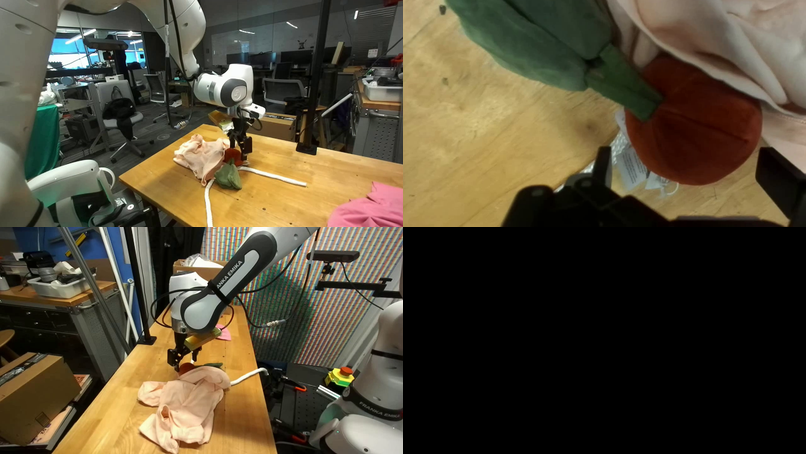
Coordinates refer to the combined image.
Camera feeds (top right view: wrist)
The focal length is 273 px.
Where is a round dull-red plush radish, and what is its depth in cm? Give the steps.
Position in the image: (696, 132)
Edge pixels: (663, 177), (715, 80)
Span in pixels = √((715 − 663)² + (177 − 80)²) = 110 px
Physical span ≈ 6.0 cm
Depth = focal length × physical span ÷ span in pixels = 273 × 6.0 ÷ 110 = 14.9 cm
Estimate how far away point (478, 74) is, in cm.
19.2
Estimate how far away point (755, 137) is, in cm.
14.3
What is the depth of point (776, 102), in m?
0.161
